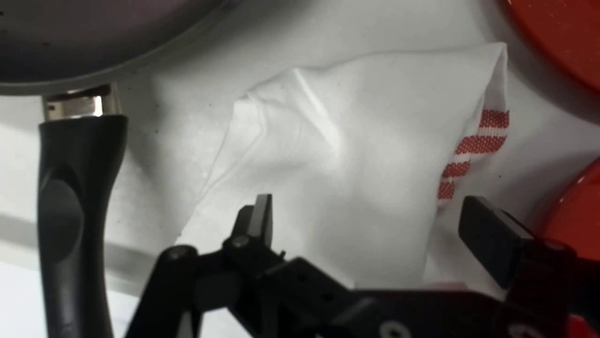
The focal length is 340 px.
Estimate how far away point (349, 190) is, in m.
0.205
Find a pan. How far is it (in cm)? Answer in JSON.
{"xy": [78, 42], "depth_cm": 20.7}
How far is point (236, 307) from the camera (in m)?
0.115
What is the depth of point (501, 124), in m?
0.206
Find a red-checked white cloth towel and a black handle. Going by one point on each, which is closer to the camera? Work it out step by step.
Red-checked white cloth towel: pixel (348, 130), depth ≈ 20.4 cm
Black handle: pixel (84, 140), depth ≈ 16.5 cm
Depths: 16.5 < 20.4
Closer to the camera: black handle
